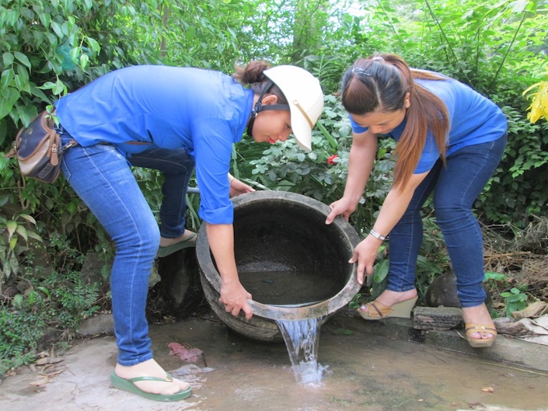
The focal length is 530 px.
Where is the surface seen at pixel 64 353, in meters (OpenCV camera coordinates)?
(-1.06, 0.75, 2.72)

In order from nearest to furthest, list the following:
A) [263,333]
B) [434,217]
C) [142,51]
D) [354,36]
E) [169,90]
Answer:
[169,90], [263,333], [142,51], [434,217], [354,36]

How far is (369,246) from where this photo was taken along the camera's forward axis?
2.64 meters

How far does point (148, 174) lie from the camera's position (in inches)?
126

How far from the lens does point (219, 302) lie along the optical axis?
2.56m

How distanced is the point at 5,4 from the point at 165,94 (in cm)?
78

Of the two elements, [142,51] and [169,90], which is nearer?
[169,90]

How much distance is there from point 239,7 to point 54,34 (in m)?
2.06

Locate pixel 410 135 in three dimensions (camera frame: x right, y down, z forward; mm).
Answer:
(601, -307, 2339)

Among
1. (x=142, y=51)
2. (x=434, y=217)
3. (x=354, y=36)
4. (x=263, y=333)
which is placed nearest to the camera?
(x=263, y=333)

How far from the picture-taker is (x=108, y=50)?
282 cm

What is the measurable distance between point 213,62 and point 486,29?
2251 mm

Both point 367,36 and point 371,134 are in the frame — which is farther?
point 367,36

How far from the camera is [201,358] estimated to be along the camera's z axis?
2.74 meters

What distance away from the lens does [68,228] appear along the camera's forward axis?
9.85 feet

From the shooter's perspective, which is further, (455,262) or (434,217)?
(434,217)

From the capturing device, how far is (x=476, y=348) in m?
2.87

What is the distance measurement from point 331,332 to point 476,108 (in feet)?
4.98

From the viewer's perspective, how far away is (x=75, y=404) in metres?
2.22

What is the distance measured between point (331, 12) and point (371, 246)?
3.33 metres

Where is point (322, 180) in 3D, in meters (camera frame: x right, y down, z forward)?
(0.33, -0.17, 3.54)

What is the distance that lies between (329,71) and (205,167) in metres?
2.85

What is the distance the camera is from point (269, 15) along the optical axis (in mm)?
4999
